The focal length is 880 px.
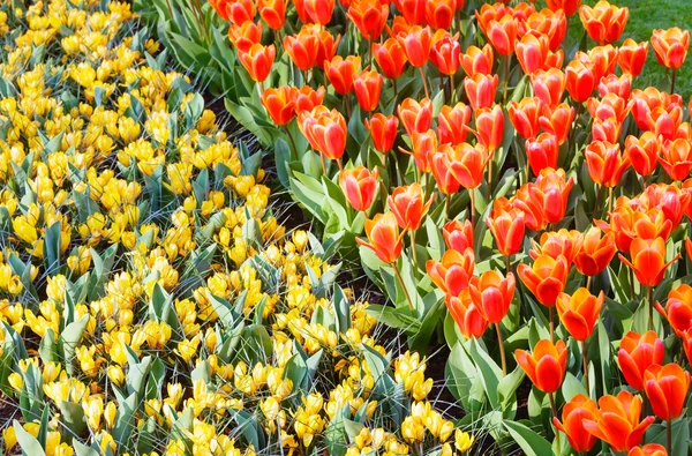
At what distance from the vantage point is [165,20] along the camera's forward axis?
4.50 meters

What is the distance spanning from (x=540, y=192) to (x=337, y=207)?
0.87m

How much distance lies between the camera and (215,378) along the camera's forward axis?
233 cm

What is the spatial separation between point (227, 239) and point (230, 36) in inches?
38.1

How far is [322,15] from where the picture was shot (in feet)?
11.1

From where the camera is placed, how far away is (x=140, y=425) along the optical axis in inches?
83.9

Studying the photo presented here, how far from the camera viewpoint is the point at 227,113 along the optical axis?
3934 mm

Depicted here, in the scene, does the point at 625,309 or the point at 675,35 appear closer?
the point at 625,309

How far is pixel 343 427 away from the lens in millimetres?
2119

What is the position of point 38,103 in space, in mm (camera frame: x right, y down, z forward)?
(-1278, -518, 3658)

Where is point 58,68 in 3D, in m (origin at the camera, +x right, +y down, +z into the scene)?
(-1.31, -0.72, 4.00)

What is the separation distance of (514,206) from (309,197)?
101 centimetres

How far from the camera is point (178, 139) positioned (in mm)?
3451

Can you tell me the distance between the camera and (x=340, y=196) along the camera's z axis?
117 inches

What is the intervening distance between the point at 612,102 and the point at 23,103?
2.35m

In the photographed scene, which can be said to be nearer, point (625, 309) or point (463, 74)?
point (625, 309)

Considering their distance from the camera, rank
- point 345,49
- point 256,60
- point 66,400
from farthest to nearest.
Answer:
point 345,49 > point 256,60 > point 66,400

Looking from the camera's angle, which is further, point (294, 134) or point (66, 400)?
point (294, 134)

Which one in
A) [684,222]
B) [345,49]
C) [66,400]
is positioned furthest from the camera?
[345,49]

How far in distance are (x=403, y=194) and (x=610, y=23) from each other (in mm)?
1362

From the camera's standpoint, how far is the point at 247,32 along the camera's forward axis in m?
3.28

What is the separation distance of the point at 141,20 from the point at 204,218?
2.06 metres

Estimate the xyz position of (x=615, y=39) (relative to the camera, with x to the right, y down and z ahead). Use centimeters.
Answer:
(99, -69, 325)
